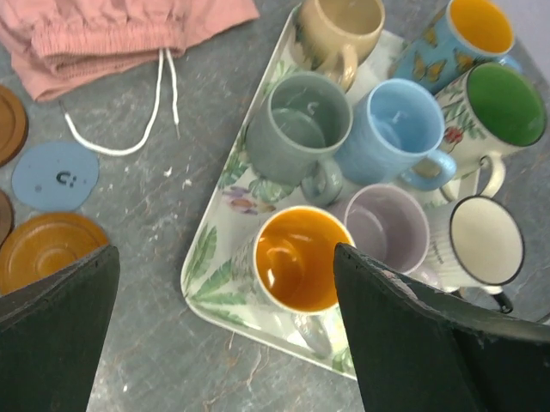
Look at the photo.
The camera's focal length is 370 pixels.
[INFO] viewer distance to the leaf-patterned tray: 42.9 cm
[INFO] breadth of the blue coaster: 8.7 cm
[INFO] the lilac ceramic mug camera depth: 41.8 cm
[INFO] est. distance the pink cloth seen at (75,40) to the lilac ceramic mug seen at (381,215): 38.3 cm
